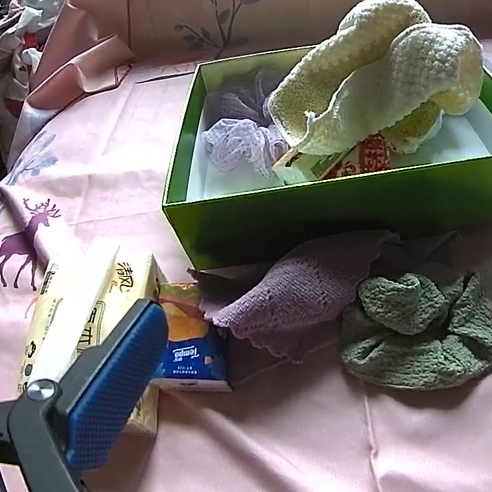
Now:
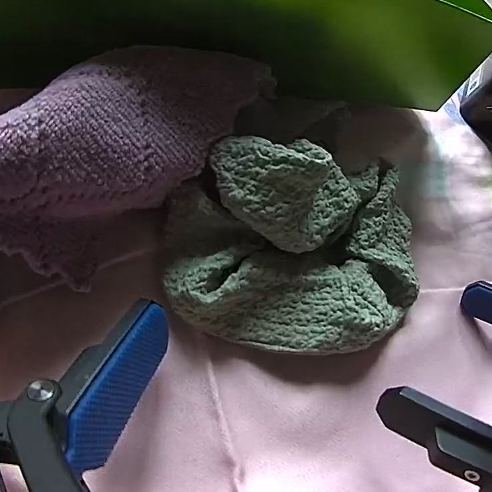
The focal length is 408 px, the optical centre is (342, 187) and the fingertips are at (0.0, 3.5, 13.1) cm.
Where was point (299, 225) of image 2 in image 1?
[408, 320]
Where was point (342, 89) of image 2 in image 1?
[452, 223]
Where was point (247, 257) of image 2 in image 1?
[383, 339]
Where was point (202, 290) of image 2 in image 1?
[359, 358]
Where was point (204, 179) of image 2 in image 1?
[357, 302]
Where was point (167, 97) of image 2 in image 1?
[330, 266]
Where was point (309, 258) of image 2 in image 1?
[421, 336]
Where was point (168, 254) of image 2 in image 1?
[344, 342]
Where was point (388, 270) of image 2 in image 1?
[473, 339]
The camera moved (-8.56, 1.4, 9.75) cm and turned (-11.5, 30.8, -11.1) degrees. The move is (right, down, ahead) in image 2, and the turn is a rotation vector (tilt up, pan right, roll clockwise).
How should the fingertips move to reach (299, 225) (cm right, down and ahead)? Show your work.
Same point in image 1: (408, 320)
Lens distortion: small
Without the rotation = (408, 320) rotated by (11.5, -30.8, 11.1) degrees = (163, 227)
Disparity in x = 163 - 299 = -136 px
Pixels from centre = 163 - 342 = -179 px
Depth = (focal length × move right - pixels from centre × move ahead) / disparity = (408 × (-8.56) - (-179) × 9.75) / (-136) = (-3492.48 - (-1745.25)) / (-136) = -1747.23 / (-136) = 12.8 cm
Right of the camera = (x - centre x) × depth / focal length = (299 - 342) × 12.8 / 408 = -1.3 cm
Down from the camera = (y - centre y) × depth / focal length = (225 - 187) × 12.8 / 408 = 1.2 cm
Offset = (right, down, depth) - fingertips = (-1.3, 1.2, 12.8) - (0.0, 3.5, 13.1) = (-1.3, -2.3, -0.3) cm
Between the fingers? no
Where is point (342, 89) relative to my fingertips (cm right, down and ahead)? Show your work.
Same point in image 1: (452, 223)
Lens distortion: small
Without the rotation = (452, 223) rotated by (11.5, -30.8, 11.1) degrees = (227, 138)
Disparity in x = 227 - 342 = -115 px
Pixels from centre = 227 - 342 = -115 px
Depth = (focal length × move right - pixels from centre × move ahead) / disparity = (408 × (-8.56) - (-115) × 9.75) / (-115) = (-3492.48 - (-1121.25)) / (-115) = -2371.23 / (-115) = 20.6 cm
Right of the camera = (x - centre x) × depth / focal length = (342 - 342) × 20.6 / 408 = 0.0 cm
Down from the camera = (y - centre y) × depth / focal length = (89 - 187) × 20.6 / 408 = -4.9 cm
Offset = (right, down, depth) - fingertips = (0.0, -4.9, 20.6) - (0.0, 3.5, 13.1) = (0.0, -8.4, 7.5) cm
Between the fingers? no
